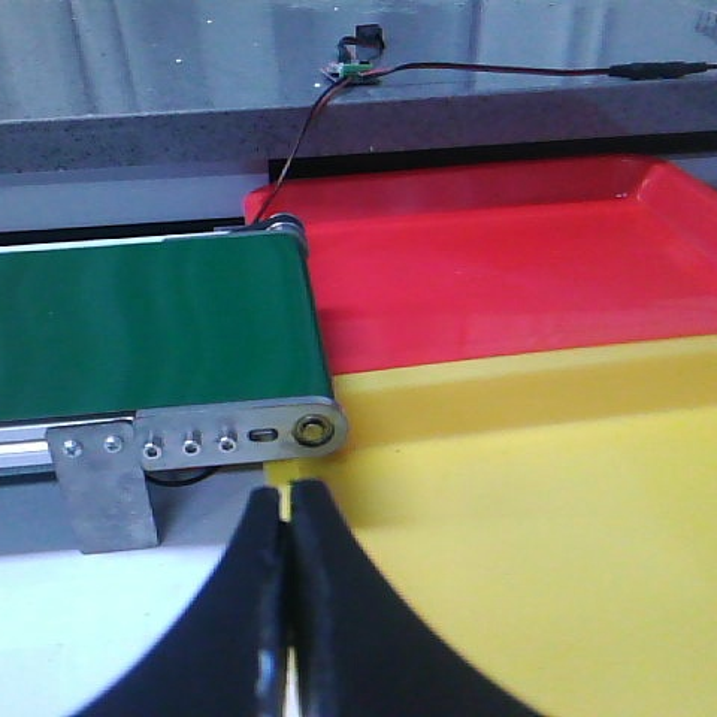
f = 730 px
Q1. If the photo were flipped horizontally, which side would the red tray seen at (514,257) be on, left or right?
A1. left

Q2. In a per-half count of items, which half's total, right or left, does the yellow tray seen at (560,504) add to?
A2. right

